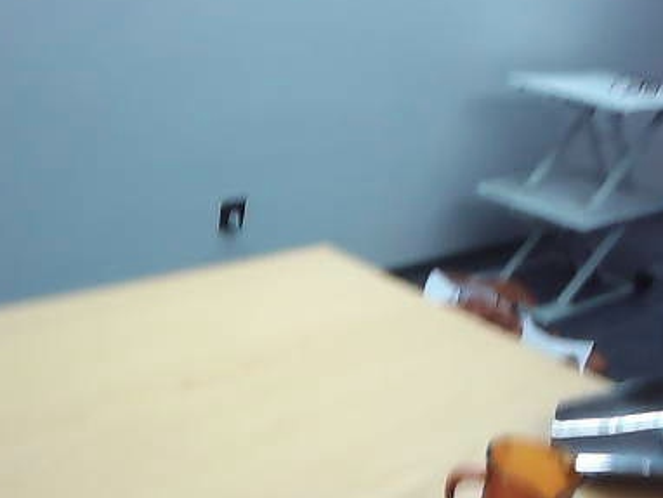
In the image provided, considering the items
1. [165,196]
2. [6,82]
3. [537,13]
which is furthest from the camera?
[537,13]

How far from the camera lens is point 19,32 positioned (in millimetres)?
1694

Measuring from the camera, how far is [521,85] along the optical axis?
2.830 meters

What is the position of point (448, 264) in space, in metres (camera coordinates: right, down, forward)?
(0.452, 0.062, 3.058)

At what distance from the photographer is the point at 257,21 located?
2110 millimetres

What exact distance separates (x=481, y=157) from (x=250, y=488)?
2595 millimetres

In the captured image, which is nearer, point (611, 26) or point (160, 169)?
point (160, 169)

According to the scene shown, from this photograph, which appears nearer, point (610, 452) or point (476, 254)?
point (610, 452)

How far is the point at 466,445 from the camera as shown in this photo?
1.955 feet

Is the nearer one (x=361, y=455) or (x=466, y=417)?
(x=361, y=455)

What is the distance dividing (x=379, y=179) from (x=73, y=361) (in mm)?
2088

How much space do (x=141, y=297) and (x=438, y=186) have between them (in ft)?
7.275

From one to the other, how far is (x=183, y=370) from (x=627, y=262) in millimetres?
3086

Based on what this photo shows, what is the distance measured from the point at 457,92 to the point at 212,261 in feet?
3.498

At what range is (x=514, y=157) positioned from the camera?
10.225ft

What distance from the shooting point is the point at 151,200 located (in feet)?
6.806

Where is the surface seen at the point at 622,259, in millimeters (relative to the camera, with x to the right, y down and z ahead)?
(1249, 48, 3447)

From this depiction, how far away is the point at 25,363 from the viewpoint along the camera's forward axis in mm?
613

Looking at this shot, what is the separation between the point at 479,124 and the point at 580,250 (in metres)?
0.740

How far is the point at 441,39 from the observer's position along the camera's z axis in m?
2.605

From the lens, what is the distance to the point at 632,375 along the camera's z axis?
7.914 feet

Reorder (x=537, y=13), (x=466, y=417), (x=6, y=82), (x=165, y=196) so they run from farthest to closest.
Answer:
(x=537, y=13), (x=165, y=196), (x=6, y=82), (x=466, y=417)

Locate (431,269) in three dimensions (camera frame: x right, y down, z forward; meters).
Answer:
(0.377, 0.080, 2.987)
